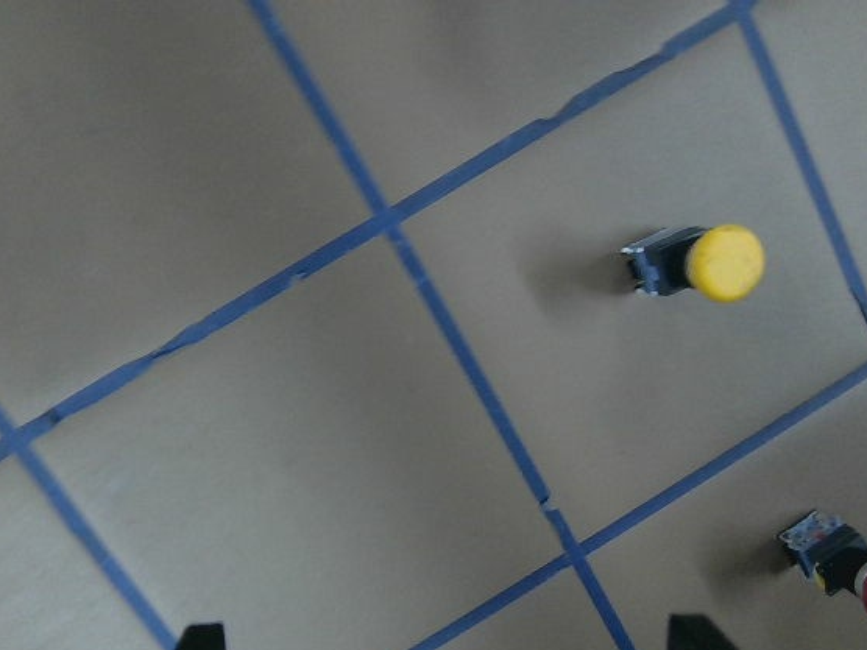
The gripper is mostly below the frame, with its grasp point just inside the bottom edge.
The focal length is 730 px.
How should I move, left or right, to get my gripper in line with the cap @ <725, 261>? Right
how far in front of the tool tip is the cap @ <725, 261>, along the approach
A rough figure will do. Roughly 0.25 meters
